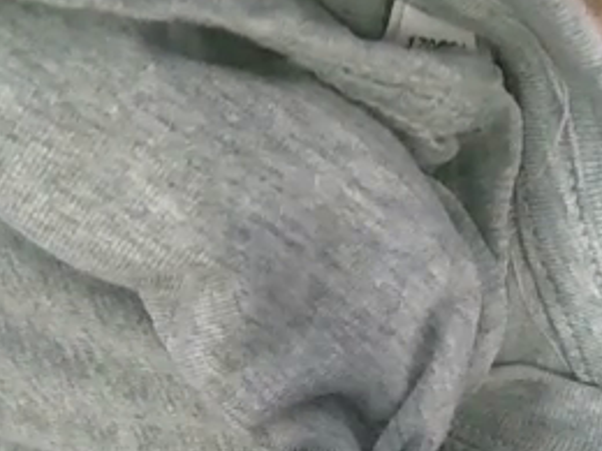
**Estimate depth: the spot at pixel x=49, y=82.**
111 mm

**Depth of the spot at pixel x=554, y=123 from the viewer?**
114 mm

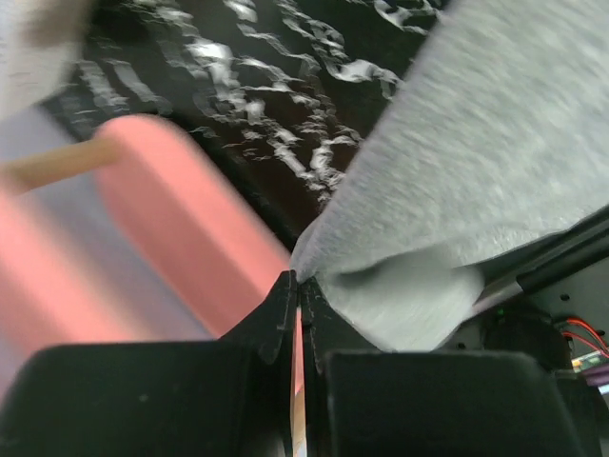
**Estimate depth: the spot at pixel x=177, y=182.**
389 mm

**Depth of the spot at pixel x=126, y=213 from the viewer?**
448 mm

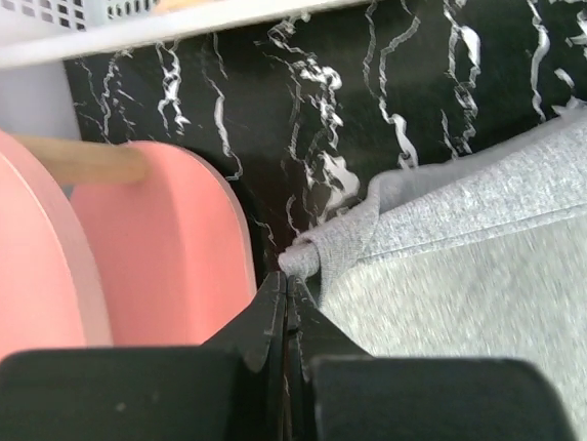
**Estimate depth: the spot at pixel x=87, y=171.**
270 mm

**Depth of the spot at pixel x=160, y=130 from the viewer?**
357 mm

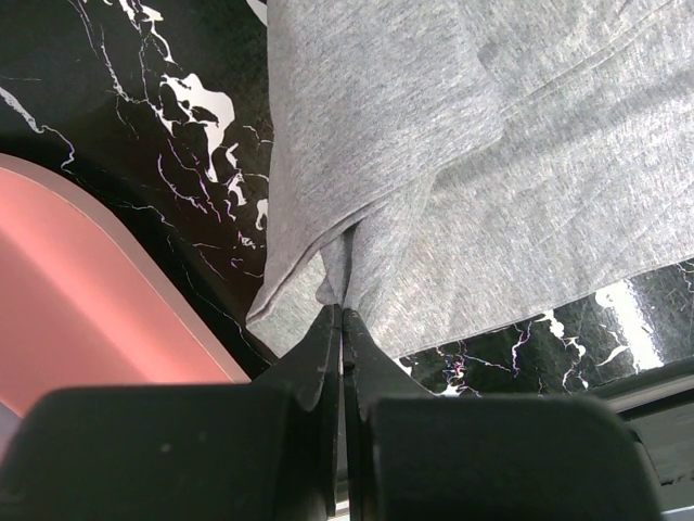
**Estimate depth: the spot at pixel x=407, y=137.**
162 mm

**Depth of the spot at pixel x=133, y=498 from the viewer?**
29 mm

